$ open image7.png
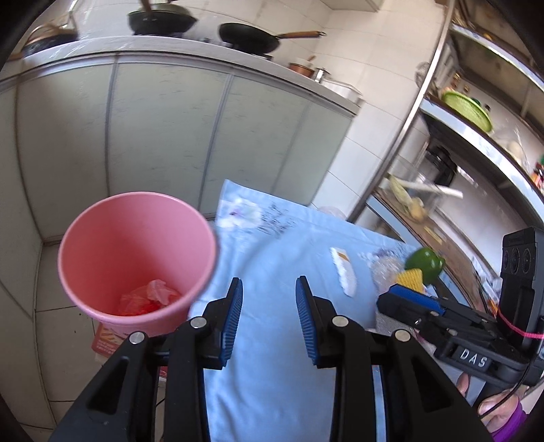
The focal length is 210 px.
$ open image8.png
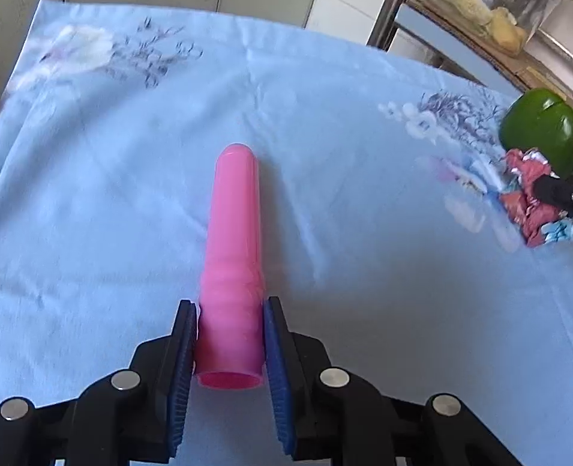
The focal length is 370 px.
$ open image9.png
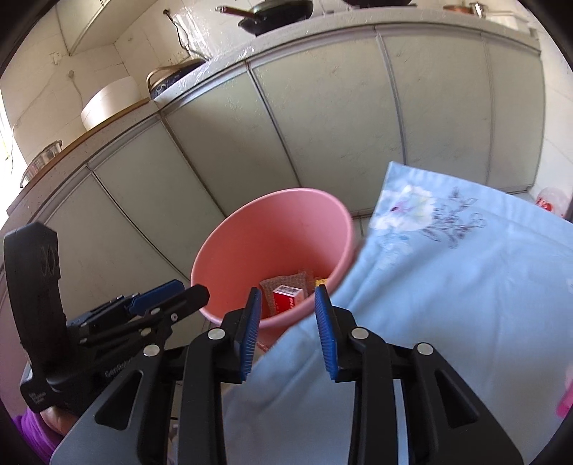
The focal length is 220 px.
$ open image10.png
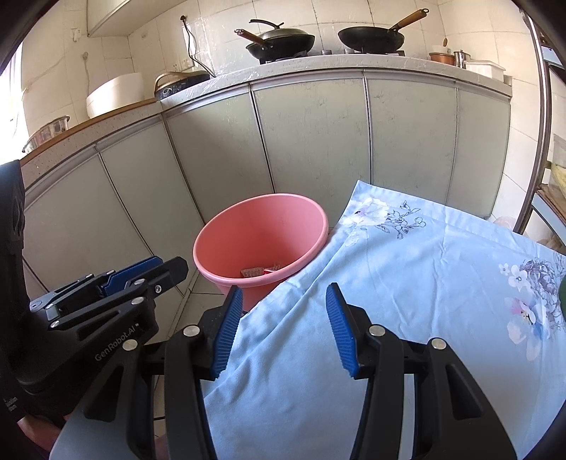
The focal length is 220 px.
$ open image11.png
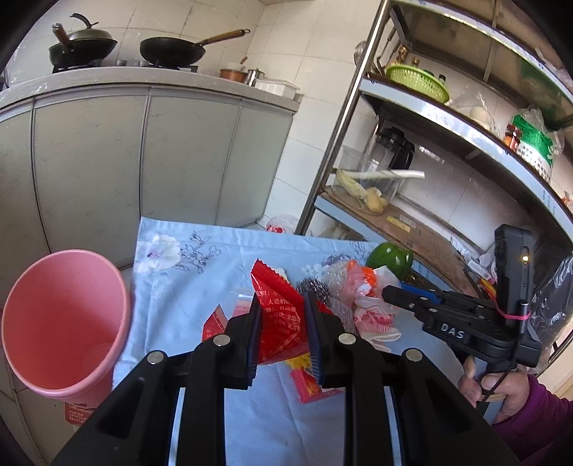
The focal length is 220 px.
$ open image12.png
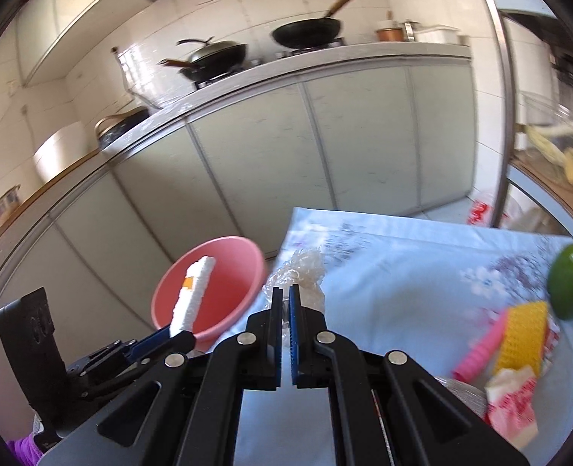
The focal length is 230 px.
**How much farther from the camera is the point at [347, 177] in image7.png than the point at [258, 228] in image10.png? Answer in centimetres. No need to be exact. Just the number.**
68

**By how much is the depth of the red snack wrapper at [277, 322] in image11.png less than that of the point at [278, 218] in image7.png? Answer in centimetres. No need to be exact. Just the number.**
26

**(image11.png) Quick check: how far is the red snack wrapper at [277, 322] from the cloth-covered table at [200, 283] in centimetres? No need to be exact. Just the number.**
20

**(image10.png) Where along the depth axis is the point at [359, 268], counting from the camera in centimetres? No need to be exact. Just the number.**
26

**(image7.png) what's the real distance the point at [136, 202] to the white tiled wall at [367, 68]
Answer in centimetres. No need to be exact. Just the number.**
131

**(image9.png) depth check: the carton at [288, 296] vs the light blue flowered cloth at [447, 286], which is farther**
carton

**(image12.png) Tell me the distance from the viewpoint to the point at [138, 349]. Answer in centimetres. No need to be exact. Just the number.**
15

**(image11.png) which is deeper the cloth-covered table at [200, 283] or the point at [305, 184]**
point at [305, 184]

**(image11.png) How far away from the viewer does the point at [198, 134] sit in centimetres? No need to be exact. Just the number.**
71

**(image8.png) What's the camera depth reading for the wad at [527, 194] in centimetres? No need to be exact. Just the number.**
23

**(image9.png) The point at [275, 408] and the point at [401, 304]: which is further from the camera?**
point at [401, 304]

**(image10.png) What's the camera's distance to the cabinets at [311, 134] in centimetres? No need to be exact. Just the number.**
72

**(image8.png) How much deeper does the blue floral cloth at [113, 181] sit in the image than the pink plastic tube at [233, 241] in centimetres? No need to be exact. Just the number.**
3

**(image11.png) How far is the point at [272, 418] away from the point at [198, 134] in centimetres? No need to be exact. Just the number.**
85

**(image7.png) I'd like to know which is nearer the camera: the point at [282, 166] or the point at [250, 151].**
point at [250, 151]

